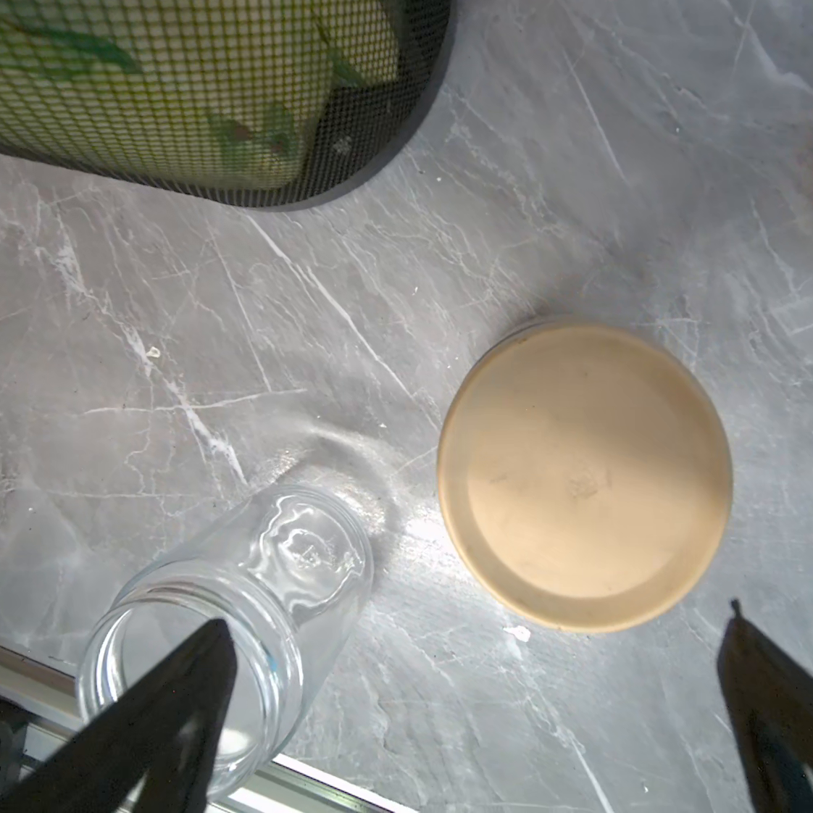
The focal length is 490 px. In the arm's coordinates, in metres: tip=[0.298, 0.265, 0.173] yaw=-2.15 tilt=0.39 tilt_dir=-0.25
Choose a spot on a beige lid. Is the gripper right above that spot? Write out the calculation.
Beige lid: pixel (585, 474)
Spot straight below the gripper: (500, 540)
Error right in the picture ≈ 0.023 m
Error up in the picture ≈ 0.019 m
Picture right, in the arm's axes = (cos(yaw), sin(yaw)) = (cos(-2.15), sin(-2.15)) = (-0.547, -0.837)
Picture up, in the arm's axes = (-sin(yaw), cos(yaw)) = (0.837, -0.547)
Move = error right × picture right + error up × picture up = 0.023 × (-0.547, -0.837) + 0.019 × (0.837, -0.547) = (0.003, -0.030) m
Goal = tip + move = (0.298, 0.265) + (0.003, -0.030) = (0.301, 0.235) m
Length of the move = √(0.003² + (-0.030)²) = 0.030 m
Lined up (within 0.02 m)? 0.030 ≥ 0.02, so no
